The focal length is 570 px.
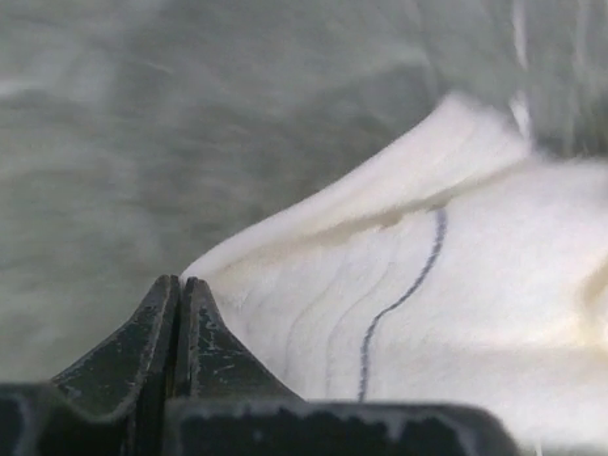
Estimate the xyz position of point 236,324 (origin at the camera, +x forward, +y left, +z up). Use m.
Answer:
(0.205, 0.025, -0.035)

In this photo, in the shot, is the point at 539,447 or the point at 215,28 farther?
the point at 539,447

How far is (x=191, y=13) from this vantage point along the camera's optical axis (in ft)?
0.671

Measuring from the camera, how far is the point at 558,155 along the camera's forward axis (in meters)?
0.260

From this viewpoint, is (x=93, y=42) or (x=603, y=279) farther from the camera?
(x=603, y=279)

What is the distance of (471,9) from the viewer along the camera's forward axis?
24.6 centimetres

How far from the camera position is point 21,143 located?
0.598 feet

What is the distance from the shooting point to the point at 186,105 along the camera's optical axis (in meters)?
0.203

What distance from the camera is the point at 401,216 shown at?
226 mm

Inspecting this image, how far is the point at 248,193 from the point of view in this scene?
211 mm

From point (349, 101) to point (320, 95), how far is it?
0.012 meters

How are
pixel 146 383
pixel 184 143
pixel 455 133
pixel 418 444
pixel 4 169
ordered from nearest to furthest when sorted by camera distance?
pixel 418 444
pixel 146 383
pixel 4 169
pixel 184 143
pixel 455 133

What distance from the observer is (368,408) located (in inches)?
1.37

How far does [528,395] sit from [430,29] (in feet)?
0.503

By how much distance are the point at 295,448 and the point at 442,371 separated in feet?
0.710

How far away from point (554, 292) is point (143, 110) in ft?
0.588

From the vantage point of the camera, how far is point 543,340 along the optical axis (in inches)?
9.85

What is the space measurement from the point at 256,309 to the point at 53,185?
8.6 cm

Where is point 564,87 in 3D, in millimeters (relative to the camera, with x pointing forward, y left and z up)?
(262, -109, 60)

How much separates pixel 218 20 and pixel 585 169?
167 mm

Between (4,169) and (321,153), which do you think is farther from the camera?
(321,153)

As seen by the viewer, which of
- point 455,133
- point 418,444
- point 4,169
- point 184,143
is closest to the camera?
point 418,444

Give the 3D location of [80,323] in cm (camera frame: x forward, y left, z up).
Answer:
(18.9, 7.8, -3.3)
